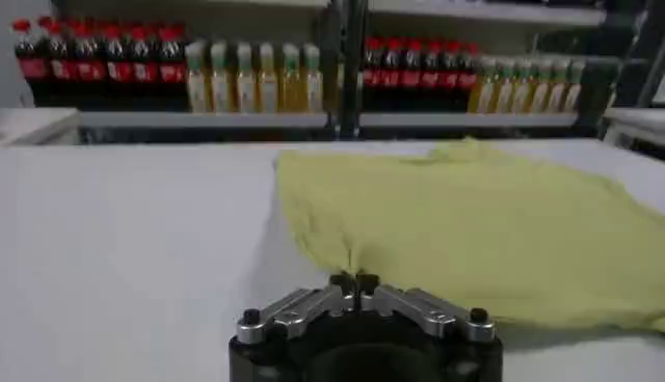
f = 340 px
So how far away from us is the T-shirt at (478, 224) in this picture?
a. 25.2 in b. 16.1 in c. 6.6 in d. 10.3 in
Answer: b.
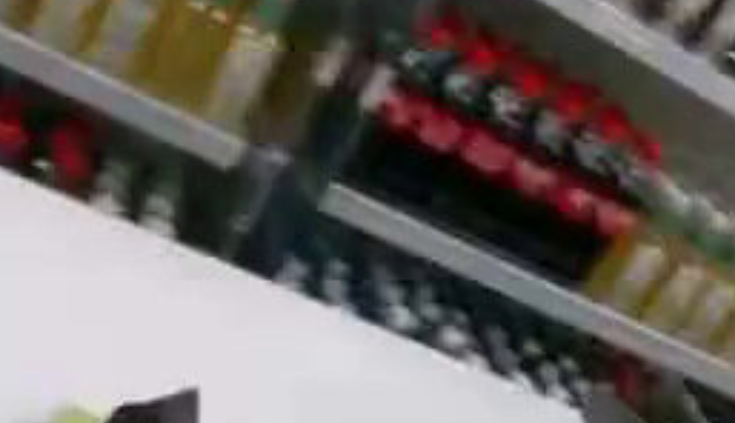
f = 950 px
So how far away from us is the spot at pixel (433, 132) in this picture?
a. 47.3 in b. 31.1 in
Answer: a.
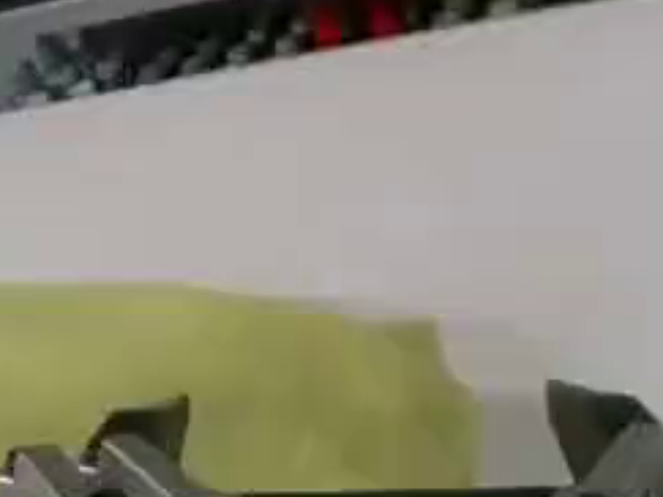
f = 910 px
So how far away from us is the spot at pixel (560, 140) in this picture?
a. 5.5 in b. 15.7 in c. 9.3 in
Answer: b.
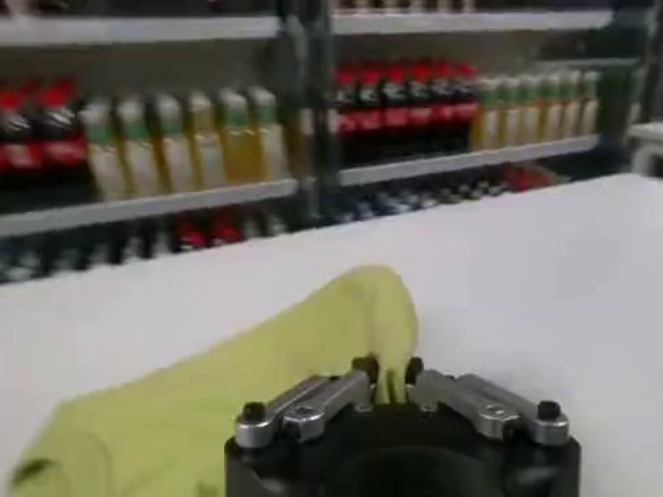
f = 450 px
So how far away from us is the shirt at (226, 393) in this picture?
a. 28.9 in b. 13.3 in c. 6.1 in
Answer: b.
